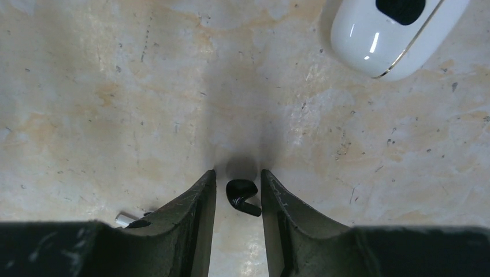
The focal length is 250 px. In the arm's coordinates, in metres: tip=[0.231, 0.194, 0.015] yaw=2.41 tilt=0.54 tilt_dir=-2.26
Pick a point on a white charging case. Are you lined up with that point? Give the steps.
White charging case: pixel (388, 33)
Where the gripper would land: (238, 173)
Offset right in the picture ≈ 0.061 m
Offset up in the picture ≈ 0.076 m
Picture right, in the arm's axes = (cos(yaw), sin(yaw)) = (cos(2.41), sin(2.41)) = (-0.744, 0.668)
Picture up, in the arm's axes = (-sin(yaw), cos(yaw)) = (-0.668, -0.744)
Move = offset right × picture right + offset up × picture up = 0.061 × (-0.744, 0.668) + 0.076 × (-0.668, -0.744) = (-0.096, -0.016) m
New position = tip + move = (0.231, 0.194) + (-0.096, -0.016) = (0.135, 0.178) m
Distance to move = √((-0.096)² + (-0.016)²) = 0.097 m
Lined up (within 0.02 m)? 0.097 ≥ 0.02, so no
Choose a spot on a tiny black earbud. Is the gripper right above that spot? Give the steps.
Tiny black earbud: pixel (242, 190)
Where the gripper would land: (238, 173)
Offset right in the picture ≈ 0.002 m
Offset up in the picture ≈ -0.009 m
Picture right, in the arm's axes = (cos(yaw), sin(yaw)) = (cos(2.41), sin(2.41)) = (-0.744, 0.668)
Picture up, in the arm's axes = (-sin(yaw), cos(yaw)) = (-0.668, -0.744)
Move = offset right × picture right + offset up × picture up = 0.002 × (-0.744, 0.668) + (-0.009) × (-0.668, -0.744) = (0.005, 0.008) m
New position = tip + move = (0.231, 0.194) + (0.005, 0.008) = (0.236, 0.202) m
Distance to move = √(0.005² + 0.008²) = 0.009 m
Lined up (within 0.02 m)? 0.009 < 0.02, so yes
